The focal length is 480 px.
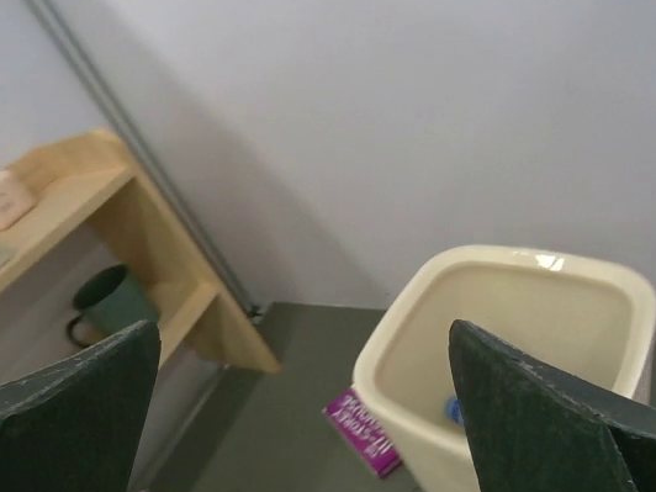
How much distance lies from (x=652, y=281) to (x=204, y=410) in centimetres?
70.5

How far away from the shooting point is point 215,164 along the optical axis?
0.80 m

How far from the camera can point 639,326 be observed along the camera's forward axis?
353 millimetres

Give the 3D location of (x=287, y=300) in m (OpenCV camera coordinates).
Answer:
(-0.082, 0.110, 0.977)

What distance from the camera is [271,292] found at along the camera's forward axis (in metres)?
0.98

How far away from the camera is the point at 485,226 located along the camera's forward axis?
652 mm

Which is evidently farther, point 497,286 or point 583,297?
point 497,286

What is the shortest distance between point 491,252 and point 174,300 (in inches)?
18.88

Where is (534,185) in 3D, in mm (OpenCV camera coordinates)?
(246, -72, 582)

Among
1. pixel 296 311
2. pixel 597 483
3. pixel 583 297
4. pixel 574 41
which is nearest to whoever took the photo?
pixel 597 483

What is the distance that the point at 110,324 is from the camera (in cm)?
65.6

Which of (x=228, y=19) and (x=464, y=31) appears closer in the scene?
(x=464, y=31)

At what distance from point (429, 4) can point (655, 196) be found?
0.32 m

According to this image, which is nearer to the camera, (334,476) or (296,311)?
(334,476)

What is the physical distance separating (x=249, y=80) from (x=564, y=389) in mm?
636

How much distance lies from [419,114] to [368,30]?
0.11 m

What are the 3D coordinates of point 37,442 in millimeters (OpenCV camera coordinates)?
(-50, 33, 79)

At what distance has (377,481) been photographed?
60.9 cm

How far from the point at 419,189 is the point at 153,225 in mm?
376

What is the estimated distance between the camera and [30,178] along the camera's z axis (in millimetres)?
668

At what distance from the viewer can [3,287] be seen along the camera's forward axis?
0.49m

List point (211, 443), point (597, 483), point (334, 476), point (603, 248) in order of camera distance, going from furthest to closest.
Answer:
1. point (211, 443)
2. point (334, 476)
3. point (603, 248)
4. point (597, 483)

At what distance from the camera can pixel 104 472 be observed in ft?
0.35
